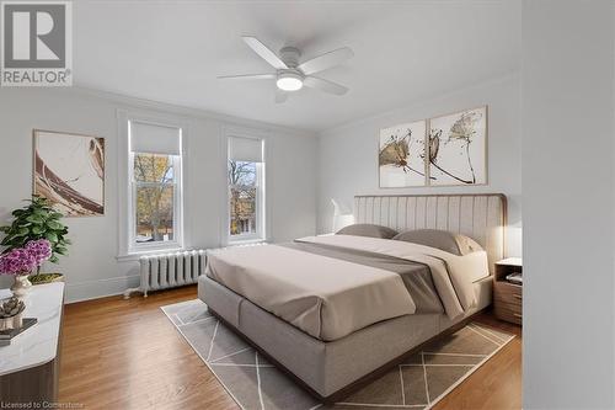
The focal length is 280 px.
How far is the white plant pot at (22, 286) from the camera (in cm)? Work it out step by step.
Edge pixels: (22, 274), (22, 298)
Physical size ≈ 14.5 cm
Apparent size = 298 − 274 = 24 px
Distance from the camera = focal length × physical size / apparent size = 280 × 14.5 / 24 = 169.2 cm
